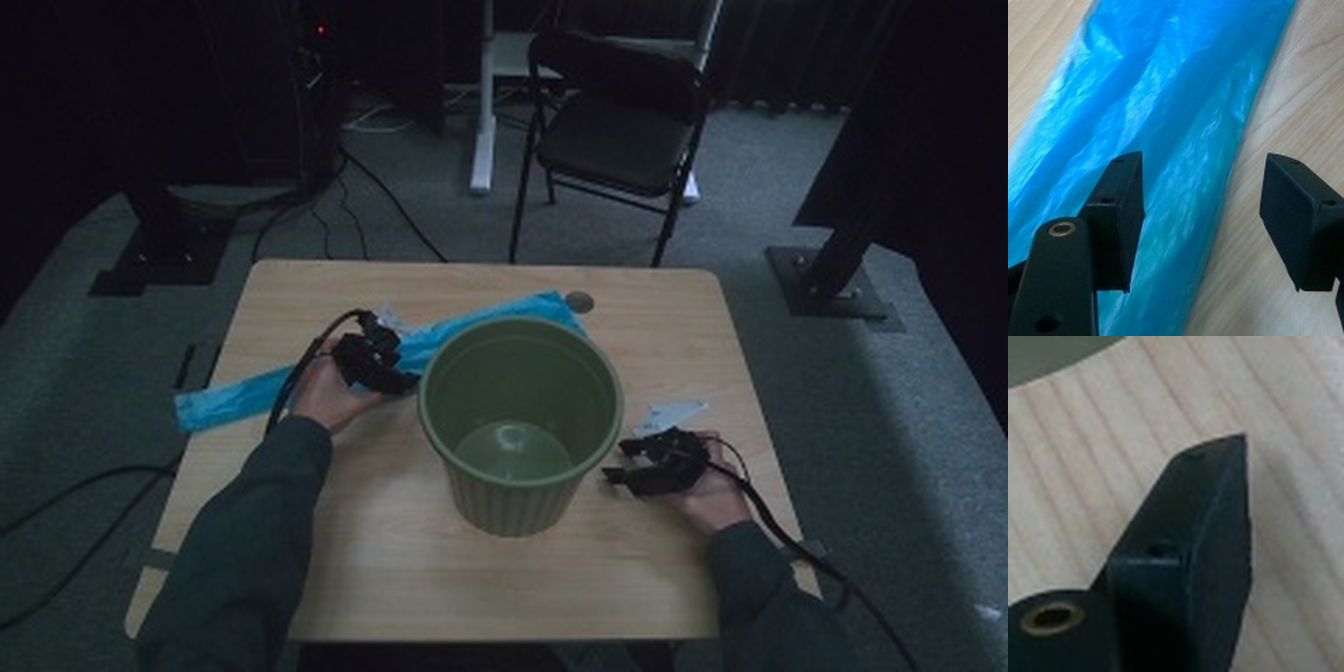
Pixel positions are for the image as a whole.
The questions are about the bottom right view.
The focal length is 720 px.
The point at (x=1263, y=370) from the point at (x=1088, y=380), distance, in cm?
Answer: Approx. 3.0 centimetres
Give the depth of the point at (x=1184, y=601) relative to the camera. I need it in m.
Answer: Approx. 0.070 metres
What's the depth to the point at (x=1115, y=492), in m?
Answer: Approx. 0.119 metres
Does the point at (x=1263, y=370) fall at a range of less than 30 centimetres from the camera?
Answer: Yes
